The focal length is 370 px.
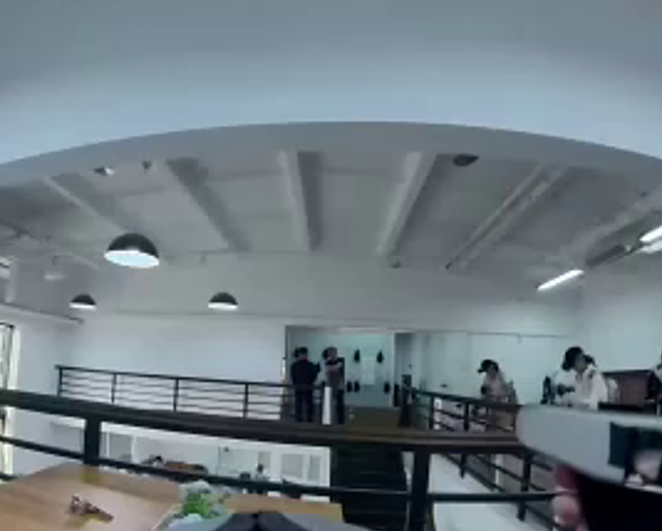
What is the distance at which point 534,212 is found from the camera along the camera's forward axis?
5392mm

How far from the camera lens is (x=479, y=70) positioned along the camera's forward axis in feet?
5.55

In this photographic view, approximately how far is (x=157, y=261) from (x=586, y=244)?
263.42 inches

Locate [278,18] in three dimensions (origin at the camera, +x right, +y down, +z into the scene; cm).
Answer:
(-22.6, -128.8, 181.1)

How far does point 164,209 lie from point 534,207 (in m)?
5.39

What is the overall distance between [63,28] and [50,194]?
344.5cm

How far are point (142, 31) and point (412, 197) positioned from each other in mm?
3889

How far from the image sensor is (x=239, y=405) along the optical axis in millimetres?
6436

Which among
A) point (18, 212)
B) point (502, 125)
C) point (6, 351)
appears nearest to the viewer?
point (502, 125)

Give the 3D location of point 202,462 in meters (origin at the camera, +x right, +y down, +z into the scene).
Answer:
(-2.674, 4.184, 6.919)

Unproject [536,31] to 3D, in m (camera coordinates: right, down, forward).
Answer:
(1.086, -1.229, 1.777)

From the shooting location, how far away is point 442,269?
7.19 meters

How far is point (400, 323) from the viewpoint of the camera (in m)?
6.78

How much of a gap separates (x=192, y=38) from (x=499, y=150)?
162.3 cm

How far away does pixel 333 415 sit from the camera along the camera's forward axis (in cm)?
627.4

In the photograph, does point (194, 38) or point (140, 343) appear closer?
point (194, 38)

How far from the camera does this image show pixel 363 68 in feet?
5.53

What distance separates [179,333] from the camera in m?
6.70

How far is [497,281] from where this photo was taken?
713.7 cm

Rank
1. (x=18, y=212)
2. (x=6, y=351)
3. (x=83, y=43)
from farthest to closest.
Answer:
(x=6, y=351) → (x=18, y=212) → (x=83, y=43)

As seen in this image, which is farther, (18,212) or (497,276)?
(497,276)

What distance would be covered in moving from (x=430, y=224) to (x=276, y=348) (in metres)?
3.42

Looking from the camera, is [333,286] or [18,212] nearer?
[18,212]
